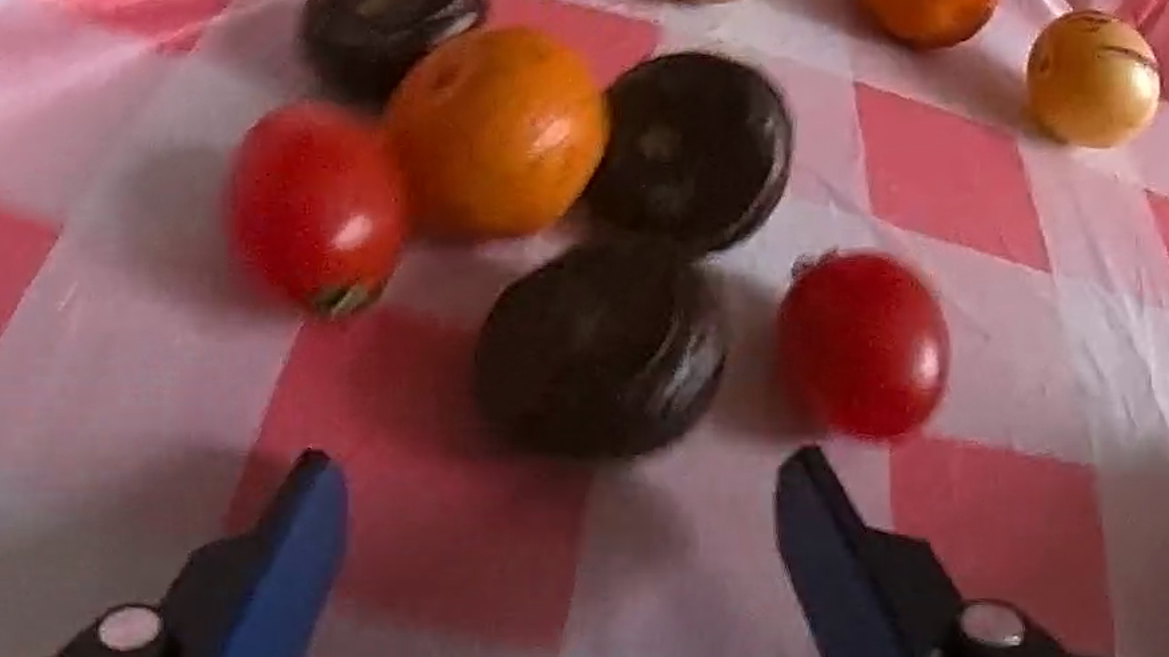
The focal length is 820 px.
<question>Poking the dark brown round fruit at pixel x=601, y=353 so it drifts away from the red fruit at pixel x=860, y=329: right or left side, as the camera sees it?</question>
<answer>Right.</answer>
<question>If the photo is revealed on screen with a downward wipe, which of the orange fruit at pixel x=497, y=119 or the red fruit at pixel x=860, y=329 shows up first?</question>
<answer>The orange fruit.</answer>
<question>A tight bounding box around the dark brown round fruit at pixel x=601, y=353 must grow to also include the red fruit at pixel x=860, y=329. Which side edge has to be pushed outward, the left or right one?</question>
<answer>Right.</answer>
